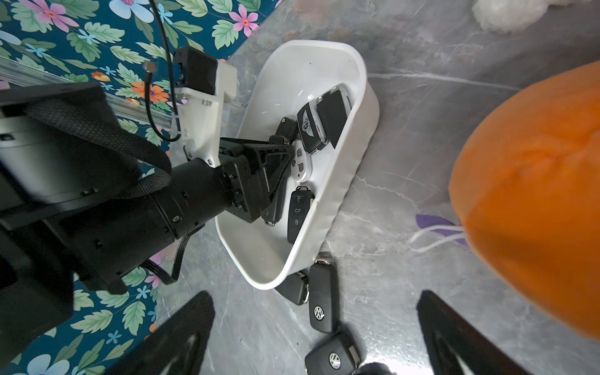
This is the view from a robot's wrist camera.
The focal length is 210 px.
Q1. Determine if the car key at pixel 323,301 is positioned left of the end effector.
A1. no

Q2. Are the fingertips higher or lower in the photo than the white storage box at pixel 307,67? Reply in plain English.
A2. In the photo, the fingertips appear lower than the white storage box at pixel 307,67.

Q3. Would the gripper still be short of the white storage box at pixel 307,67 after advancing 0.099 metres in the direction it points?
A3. yes

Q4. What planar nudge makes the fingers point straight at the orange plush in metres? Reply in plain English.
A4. The end effector points straight at the orange plush after shifting 0.087 metres to the right and 0.052 metres up.

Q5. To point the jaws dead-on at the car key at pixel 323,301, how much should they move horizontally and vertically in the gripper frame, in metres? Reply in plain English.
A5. The in-plane displacement from the gripper axis to the car key at pixel 323,301 amounts to 0.016 metres to the right and 0.117 metres down.

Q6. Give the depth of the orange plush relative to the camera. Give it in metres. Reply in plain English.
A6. Seen from the camera, the orange plush lies at a depth of 0.084 metres.

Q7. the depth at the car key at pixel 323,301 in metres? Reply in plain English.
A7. In this image, the depth of the car key at pixel 323,301 is roughly 0.224 metres.

